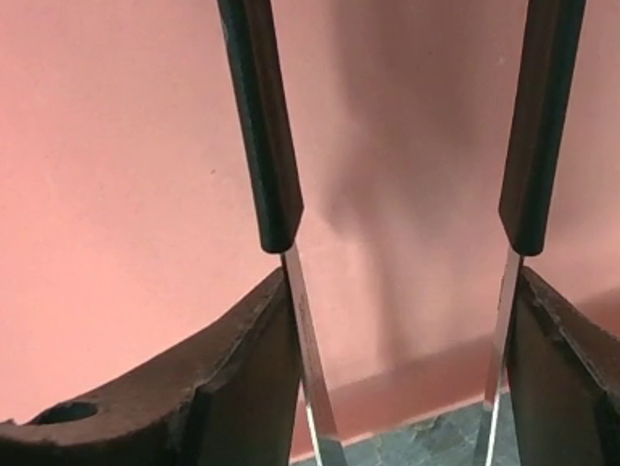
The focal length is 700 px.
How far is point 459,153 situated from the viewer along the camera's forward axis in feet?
0.49

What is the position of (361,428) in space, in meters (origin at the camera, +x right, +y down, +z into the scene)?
(0.014, 0.050, 0.181)

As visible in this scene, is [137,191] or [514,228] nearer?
[514,228]

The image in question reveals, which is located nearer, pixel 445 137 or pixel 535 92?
pixel 535 92

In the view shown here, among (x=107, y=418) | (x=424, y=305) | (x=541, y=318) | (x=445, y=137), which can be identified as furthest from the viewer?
(x=424, y=305)

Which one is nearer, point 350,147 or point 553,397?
point 553,397

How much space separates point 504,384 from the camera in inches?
6.77

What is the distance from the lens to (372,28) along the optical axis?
0.468 feet

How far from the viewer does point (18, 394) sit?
216 mm

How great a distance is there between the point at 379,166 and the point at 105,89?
6.4cm

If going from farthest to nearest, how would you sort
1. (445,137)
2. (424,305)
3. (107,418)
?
(424,305)
(445,137)
(107,418)

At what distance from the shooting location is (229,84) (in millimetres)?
156

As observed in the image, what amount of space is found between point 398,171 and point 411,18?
34 millimetres

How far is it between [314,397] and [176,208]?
0.06 metres

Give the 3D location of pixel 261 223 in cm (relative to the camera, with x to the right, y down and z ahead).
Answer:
(-0.8, -0.2, 12.7)

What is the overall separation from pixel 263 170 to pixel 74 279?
0.09m

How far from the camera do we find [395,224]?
0.535 ft

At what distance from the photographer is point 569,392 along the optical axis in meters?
0.09

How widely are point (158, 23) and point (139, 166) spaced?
0.04 meters

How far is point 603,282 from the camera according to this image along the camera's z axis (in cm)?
15.7

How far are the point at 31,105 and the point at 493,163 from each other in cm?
10.7

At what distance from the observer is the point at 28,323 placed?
0.664 feet

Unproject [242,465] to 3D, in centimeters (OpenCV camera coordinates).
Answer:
(-0.8, 3.0, 9.4)
